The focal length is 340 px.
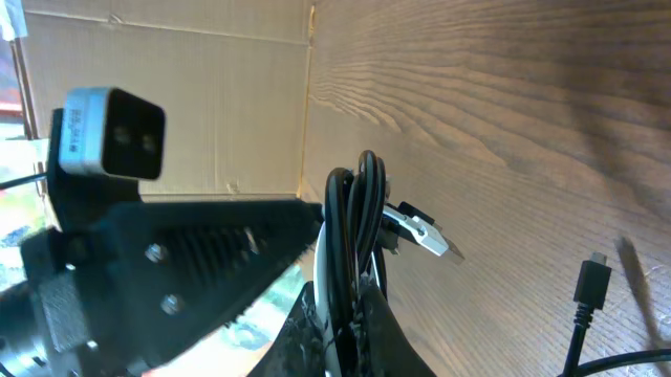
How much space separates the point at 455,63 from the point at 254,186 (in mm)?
674

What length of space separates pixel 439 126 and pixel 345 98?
289 millimetres

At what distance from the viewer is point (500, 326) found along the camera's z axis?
9.32 inches

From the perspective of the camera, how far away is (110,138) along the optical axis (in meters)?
0.158

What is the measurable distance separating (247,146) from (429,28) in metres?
0.601

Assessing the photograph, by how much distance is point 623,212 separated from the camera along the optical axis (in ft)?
0.531

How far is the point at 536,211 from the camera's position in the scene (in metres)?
0.209

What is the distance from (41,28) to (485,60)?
0.842m

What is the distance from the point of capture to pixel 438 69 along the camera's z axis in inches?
12.19

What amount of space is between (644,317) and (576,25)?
0.151 metres

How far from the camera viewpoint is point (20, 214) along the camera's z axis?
30.27 inches

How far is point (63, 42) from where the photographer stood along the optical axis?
0.687 meters

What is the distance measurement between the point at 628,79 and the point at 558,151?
47 millimetres

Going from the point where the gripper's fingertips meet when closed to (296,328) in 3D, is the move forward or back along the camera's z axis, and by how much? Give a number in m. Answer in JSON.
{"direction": "back", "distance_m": 0.030}

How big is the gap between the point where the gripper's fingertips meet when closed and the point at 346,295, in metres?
0.012

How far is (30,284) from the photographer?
0.124m

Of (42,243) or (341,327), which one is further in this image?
(42,243)

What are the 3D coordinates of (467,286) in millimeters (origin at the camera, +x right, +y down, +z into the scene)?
(108, 80, 271)

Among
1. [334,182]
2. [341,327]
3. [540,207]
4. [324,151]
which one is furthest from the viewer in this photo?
[324,151]

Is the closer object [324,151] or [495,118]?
[495,118]

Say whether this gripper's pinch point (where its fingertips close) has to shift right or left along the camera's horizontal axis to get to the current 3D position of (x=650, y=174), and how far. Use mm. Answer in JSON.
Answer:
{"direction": "right", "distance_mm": 143}

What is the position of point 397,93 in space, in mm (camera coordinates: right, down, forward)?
(75, -106, 388)

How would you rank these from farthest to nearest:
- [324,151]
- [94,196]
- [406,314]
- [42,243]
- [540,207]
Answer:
1. [324,151]
2. [406,314]
3. [540,207]
4. [94,196]
5. [42,243]

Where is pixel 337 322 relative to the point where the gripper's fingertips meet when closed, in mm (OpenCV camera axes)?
(1, -1, -10)

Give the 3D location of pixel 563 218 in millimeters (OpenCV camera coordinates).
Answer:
(131, 18, 192)

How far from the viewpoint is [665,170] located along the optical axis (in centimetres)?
14.6

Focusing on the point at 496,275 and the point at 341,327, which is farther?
the point at 496,275
